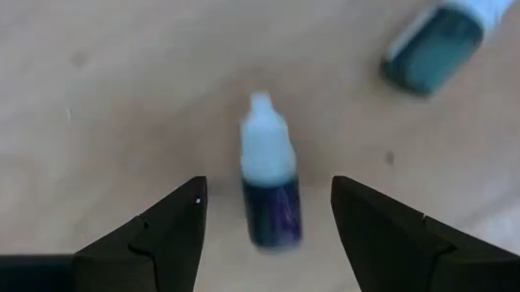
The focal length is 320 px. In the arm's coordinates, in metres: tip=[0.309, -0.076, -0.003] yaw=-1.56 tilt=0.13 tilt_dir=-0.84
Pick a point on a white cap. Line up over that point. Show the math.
White cap: pixel (267, 152)
Where the gripper would land: (268, 186)
Error right in the image ≈ -0.002 m
Error up in the image ≈ 0.015 m
Image right, in the arm's axes = (cos(yaw), sin(yaw)) = (cos(-1.56), sin(-1.56)) = (0.011, -1.000)
Image up, in the arm's axes = (-sin(yaw), cos(yaw)) = (1.000, 0.011)
Move = error right · image right + error up · image up = -0.002 · (0.011, -1.000) + 0.015 · (1.000, 0.011) = (0.015, 0.002) m
New position = tip + move = (0.309, -0.076) + (0.015, 0.002) = (0.324, -0.074) m
Length of the move = √(0.015² + 0.002²) = 0.015 m
Lined up before moving (within 0.02 m)? 0.015 < 0.02, so yes
